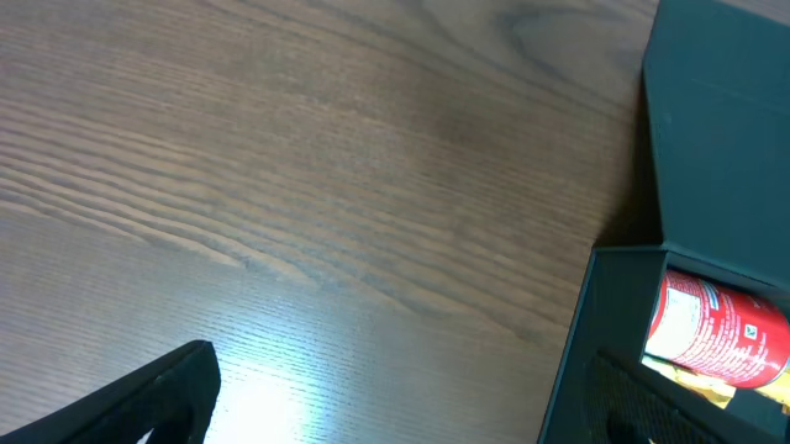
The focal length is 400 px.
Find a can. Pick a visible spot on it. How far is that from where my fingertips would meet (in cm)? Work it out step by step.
Where the fingertips would meet: pixel (393, 364), depth ≈ 9.5 cm
Can: pixel (720, 331), depth ≈ 25.6 cm
Forward = object depth - fingertip depth = 25.6 - 9.5 = 16.1 cm
Right of the fingertips ≈ 20.9 cm
Down from the fingertips ≈ 3.7 cm
Straight-line distance = sqrt(forward^2 + right^2 + down^2) = sqrt(16.1^2 + 20.9^2 + 3.7^2) = 26.6 cm
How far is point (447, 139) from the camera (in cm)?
32.6
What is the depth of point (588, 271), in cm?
32.4
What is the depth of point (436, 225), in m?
0.32
